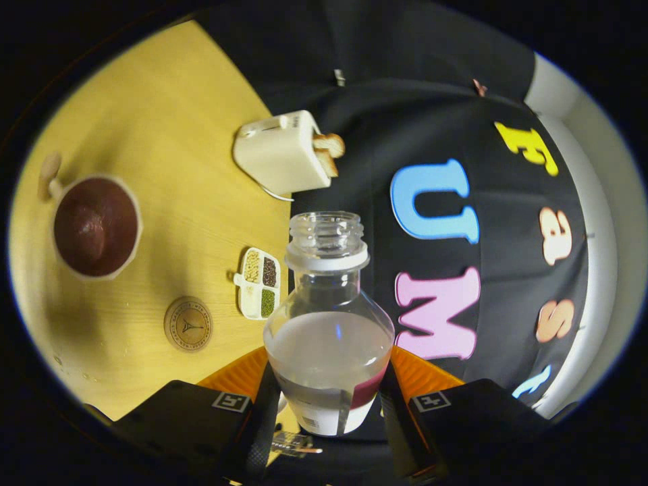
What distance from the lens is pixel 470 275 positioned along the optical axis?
1.939 feet

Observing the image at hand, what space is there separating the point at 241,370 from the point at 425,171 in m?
0.800

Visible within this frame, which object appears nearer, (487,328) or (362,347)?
(362,347)

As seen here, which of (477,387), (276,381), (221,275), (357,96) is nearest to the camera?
(477,387)

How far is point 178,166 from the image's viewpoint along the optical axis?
27.9 centimetres

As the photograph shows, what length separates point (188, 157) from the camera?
0.981 feet

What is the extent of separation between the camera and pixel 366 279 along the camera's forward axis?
0.658m

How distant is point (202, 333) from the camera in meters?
0.258

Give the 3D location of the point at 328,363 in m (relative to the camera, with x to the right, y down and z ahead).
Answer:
(0.001, 0.055, 0.077)

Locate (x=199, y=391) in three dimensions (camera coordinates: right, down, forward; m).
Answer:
(-0.056, 0.072, 0.062)

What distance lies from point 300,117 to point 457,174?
59.9 cm

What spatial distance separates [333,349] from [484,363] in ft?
2.736

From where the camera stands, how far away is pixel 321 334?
0.084m

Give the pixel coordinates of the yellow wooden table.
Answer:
[166,121]

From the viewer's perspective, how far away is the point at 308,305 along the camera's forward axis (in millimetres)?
91

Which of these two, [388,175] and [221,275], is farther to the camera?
[388,175]

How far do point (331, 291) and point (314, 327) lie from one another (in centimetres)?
1.9

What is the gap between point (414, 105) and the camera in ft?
2.426
